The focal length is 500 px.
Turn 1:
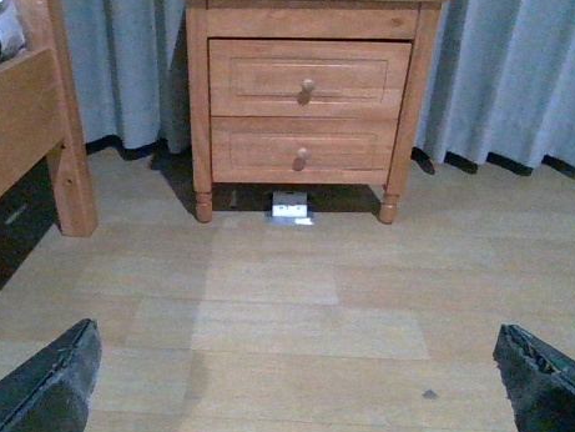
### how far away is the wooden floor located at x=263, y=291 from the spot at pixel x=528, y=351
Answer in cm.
84.6 centimetres.

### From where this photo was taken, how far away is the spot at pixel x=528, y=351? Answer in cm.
9.4 centimetres.

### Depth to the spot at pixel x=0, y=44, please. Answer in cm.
72.7 centimetres.

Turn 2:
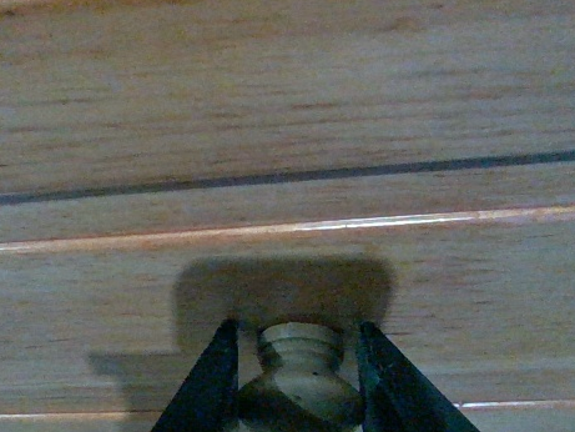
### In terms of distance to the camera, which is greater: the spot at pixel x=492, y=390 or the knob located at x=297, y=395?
The spot at pixel x=492, y=390.

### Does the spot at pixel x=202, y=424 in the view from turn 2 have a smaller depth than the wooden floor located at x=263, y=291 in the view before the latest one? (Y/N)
Y.

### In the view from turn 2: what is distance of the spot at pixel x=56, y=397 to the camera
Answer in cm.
12.8 centimetres.

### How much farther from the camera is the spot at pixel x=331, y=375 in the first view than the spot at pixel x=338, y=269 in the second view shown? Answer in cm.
66.6 centimetres.

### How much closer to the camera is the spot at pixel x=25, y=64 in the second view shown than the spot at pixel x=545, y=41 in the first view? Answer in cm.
116.0 centimetres.

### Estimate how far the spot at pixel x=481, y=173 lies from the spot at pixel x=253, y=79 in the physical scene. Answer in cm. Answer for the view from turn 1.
76.6 centimetres.

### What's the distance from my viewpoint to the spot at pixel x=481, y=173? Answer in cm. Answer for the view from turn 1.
140.1 centimetres.

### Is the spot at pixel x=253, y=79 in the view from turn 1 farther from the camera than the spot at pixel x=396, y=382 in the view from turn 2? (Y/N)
Y.

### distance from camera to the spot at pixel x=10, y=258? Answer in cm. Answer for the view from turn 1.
97.5 centimetres.

